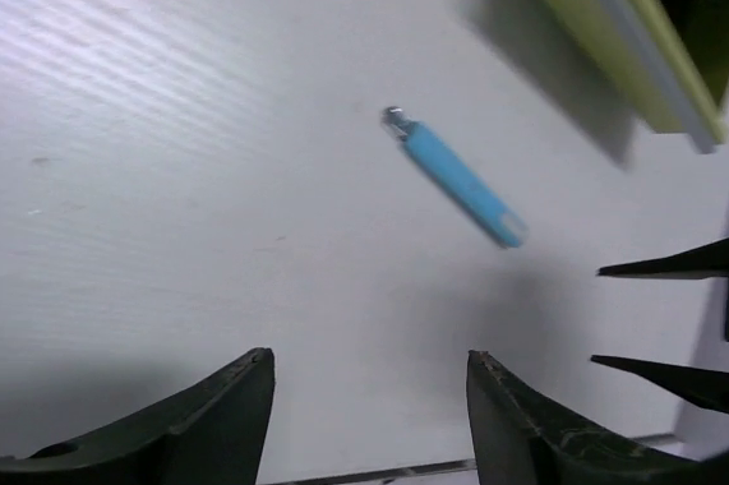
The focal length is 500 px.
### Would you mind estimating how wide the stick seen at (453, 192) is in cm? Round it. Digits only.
2

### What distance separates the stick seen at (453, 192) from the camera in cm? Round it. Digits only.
31

